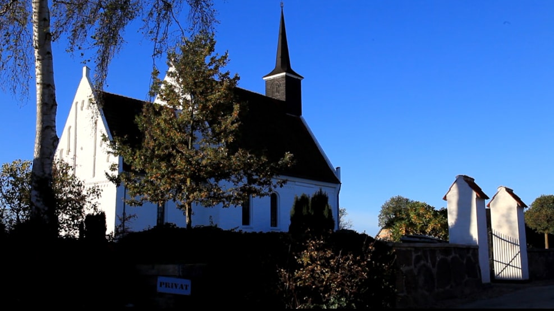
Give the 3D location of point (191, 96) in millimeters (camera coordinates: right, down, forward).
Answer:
(-2978, -2063, 19656)

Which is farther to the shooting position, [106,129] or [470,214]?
[106,129]

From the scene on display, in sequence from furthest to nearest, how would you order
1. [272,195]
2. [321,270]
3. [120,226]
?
1. [272,195]
2. [120,226]
3. [321,270]

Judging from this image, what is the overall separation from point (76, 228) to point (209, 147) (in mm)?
5607

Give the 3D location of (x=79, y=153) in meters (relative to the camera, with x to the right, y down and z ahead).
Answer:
(-9.44, -0.11, 27.16)

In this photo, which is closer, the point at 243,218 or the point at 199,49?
the point at 199,49

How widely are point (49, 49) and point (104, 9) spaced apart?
1.58 meters

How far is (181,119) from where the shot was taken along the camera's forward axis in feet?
62.8

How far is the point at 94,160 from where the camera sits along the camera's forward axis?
26.3 m

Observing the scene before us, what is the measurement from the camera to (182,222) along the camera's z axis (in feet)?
87.0

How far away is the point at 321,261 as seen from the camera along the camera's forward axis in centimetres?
922

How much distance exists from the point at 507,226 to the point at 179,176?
9968 mm

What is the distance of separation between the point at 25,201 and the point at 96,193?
18.5 ft

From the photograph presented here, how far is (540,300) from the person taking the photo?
419 inches

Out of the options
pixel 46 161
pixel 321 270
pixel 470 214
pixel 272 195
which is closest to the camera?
pixel 321 270

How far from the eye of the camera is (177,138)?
18.8 meters

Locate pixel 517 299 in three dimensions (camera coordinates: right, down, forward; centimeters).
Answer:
(468, 280, 1102)

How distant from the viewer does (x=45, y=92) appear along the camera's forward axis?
11.6 meters

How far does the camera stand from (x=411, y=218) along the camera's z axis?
86.5 feet

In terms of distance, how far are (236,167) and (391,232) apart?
11.9 meters

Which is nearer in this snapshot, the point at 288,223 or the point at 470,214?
the point at 470,214

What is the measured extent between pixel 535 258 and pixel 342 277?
10011 mm

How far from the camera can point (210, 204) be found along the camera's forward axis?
19.0 meters
